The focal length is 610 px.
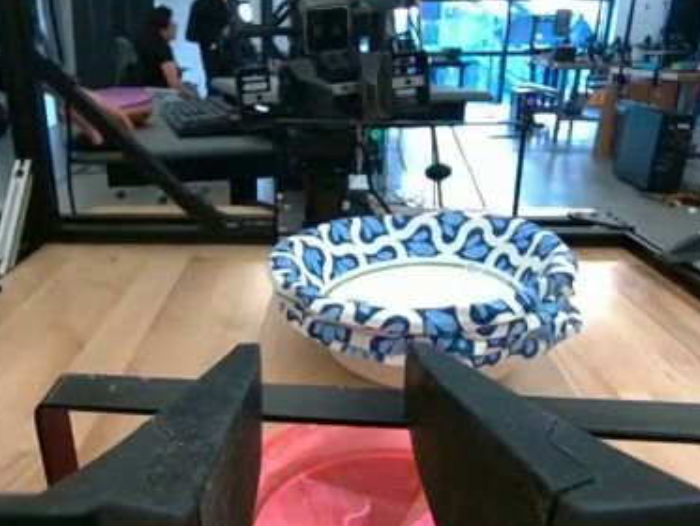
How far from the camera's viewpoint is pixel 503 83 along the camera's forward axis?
520.0 cm

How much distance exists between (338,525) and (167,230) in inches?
21.88

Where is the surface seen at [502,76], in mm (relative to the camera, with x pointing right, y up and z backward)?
(1231, 1534, -5165)

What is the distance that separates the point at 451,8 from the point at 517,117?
1.063 meters

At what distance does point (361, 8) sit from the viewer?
57.4 cm

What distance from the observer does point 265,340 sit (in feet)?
1.682

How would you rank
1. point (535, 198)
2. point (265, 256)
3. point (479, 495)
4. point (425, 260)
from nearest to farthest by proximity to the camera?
point (479, 495)
point (425, 260)
point (265, 256)
point (535, 198)

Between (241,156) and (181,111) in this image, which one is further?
(181,111)

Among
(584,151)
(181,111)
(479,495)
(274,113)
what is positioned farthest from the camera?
(584,151)

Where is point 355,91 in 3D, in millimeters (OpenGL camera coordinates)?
(4, 154, -552)

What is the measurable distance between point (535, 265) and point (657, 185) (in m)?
4.630

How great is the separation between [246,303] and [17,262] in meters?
0.303

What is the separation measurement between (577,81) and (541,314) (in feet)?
18.100

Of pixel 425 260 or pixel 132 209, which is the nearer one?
pixel 425 260

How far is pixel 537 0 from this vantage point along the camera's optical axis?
508.4cm

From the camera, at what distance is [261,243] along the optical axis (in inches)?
29.80

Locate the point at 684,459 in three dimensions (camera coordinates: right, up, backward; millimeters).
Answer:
(201, -119, -392)

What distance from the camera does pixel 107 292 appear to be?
23.68 inches

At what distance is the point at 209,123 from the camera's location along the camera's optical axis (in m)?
1.130

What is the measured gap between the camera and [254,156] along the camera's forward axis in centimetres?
106.9

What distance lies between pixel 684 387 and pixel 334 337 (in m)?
0.294

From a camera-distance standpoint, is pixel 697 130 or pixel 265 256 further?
pixel 697 130

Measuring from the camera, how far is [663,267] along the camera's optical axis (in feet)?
2.289
